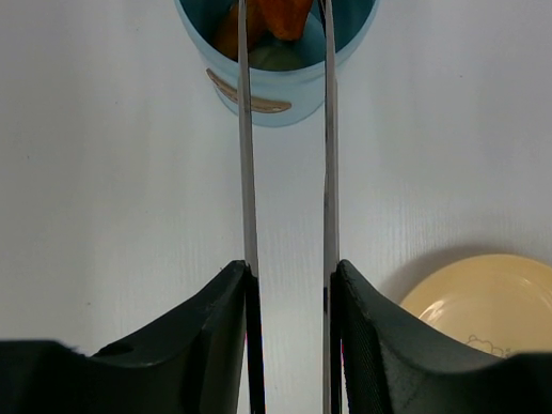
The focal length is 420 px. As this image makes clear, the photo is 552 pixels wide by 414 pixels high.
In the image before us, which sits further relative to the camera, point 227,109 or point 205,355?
point 227,109

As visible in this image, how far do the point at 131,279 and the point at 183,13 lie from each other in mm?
231

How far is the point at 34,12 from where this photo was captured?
34.9 cm

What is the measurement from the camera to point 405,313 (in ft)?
0.311

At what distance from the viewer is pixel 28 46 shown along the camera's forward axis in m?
0.350

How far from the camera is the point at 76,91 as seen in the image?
1.152ft

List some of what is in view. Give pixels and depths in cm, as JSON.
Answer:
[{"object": "lunch box", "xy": [262, 92], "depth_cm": 23.7}]

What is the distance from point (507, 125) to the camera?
0.358 m

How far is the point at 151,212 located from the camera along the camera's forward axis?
355 mm

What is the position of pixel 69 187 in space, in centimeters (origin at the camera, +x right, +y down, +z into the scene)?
(-17.3, -1.6, 35.3)

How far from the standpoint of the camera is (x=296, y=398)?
361 millimetres

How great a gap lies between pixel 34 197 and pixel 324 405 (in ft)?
0.993

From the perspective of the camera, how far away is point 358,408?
0.099 metres

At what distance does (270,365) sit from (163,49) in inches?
11.13

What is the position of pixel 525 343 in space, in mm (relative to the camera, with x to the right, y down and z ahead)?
(222, 121, 358)

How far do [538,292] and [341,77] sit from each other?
25.3 cm

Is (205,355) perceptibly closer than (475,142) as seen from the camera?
Yes

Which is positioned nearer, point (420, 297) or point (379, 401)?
point (379, 401)
